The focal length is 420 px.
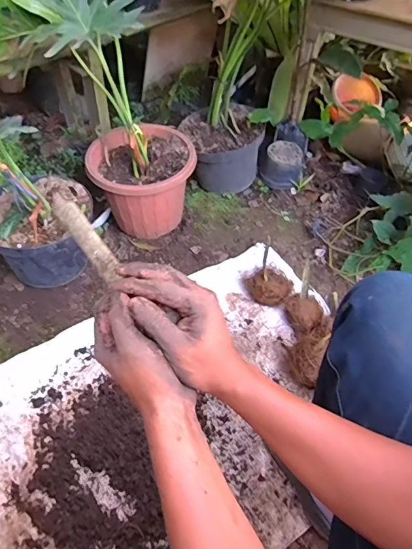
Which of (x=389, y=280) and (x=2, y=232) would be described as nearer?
(x=389, y=280)

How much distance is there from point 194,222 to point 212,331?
0.92 m

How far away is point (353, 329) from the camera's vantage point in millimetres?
468

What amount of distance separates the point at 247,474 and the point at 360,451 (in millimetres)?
454

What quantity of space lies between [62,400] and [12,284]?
0.39 m

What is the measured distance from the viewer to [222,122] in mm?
1310

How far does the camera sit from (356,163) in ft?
4.84

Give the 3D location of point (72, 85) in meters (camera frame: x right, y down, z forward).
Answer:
(-0.459, -0.651, 1.439)

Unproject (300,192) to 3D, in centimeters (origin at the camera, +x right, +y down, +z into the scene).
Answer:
(32.0, -27.8, 141.1)

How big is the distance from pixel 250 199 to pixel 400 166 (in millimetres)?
492

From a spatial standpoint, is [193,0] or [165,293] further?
[193,0]

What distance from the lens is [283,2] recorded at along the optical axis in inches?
58.04

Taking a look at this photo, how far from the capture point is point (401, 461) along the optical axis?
379mm

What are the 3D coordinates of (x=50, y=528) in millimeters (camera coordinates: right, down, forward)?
(-267, 437, 717)

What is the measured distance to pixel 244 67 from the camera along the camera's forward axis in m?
1.80

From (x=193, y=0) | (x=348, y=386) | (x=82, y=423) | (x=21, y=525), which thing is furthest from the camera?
(x=193, y=0)

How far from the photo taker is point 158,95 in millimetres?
1801

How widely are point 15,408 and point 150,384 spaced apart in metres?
0.63

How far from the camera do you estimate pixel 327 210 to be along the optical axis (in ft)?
4.42

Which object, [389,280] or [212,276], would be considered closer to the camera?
[389,280]

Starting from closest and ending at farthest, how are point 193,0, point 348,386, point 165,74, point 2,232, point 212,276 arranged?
point 348,386 → point 2,232 → point 212,276 → point 193,0 → point 165,74

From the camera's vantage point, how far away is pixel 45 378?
923 millimetres

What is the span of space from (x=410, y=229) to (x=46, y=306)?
977mm
